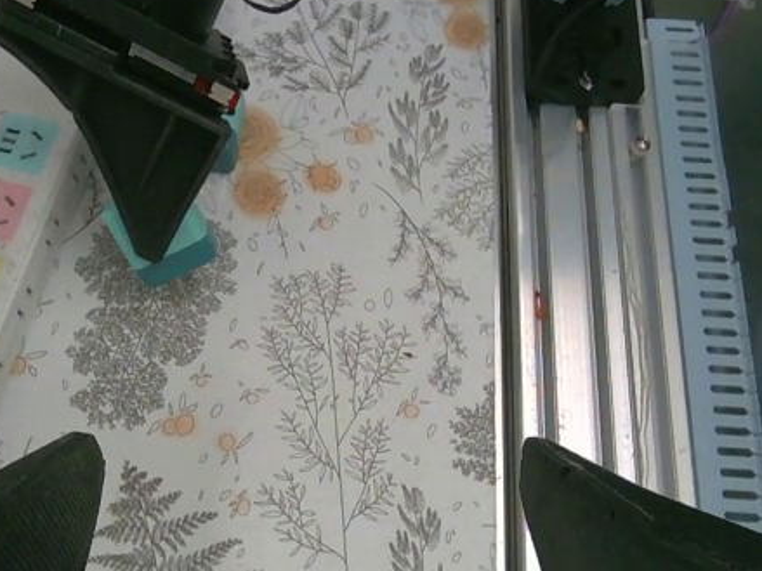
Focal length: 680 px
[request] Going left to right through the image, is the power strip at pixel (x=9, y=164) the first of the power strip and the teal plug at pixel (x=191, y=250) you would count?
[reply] yes
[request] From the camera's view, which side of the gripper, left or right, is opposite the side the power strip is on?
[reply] right
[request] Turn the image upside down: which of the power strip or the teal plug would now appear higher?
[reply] the teal plug
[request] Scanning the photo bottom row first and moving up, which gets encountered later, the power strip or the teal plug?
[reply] the power strip
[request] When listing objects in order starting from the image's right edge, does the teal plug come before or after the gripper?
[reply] after
